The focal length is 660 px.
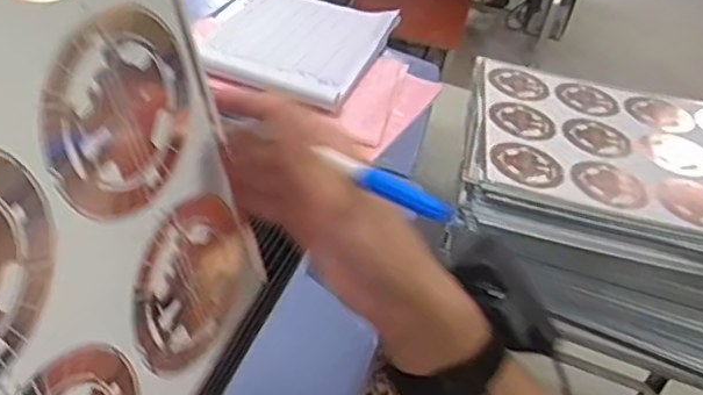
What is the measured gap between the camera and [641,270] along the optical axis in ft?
2.81

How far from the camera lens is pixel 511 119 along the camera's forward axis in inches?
37.39

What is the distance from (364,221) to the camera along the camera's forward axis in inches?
12.85

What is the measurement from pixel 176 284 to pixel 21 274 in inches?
4.02

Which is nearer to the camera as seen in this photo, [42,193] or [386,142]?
[42,193]

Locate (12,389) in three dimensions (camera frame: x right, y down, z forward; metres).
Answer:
(-0.126, 0.071, 0.239)

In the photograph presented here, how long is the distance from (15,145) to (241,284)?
18.5 centimetres

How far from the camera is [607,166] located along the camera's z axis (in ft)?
2.96

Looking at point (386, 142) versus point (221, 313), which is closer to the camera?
point (221, 313)

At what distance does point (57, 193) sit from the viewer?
0.803ft

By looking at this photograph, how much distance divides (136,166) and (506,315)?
0.726ft

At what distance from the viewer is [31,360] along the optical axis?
246 mm

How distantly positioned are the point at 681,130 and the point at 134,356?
92.4 cm

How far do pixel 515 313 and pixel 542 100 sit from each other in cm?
66.6

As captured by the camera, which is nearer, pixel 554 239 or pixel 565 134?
pixel 554 239

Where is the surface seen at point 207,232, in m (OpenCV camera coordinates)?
(-0.077, 0.018, 0.346)

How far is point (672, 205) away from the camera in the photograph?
0.86 m

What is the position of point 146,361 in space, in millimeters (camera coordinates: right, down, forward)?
(-99, 78, 315)

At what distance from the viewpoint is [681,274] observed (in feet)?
2.78

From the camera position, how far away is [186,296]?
341 millimetres

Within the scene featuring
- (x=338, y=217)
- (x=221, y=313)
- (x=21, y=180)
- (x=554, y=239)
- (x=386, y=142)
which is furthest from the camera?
(x=554, y=239)

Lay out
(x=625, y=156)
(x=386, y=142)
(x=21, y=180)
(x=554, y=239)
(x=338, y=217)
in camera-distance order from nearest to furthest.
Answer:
(x=21, y=180)
(x=338, y=217)
(x=386, y=142)
(x=554, y=239)
(x=625, y=156)

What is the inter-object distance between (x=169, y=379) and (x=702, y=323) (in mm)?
735
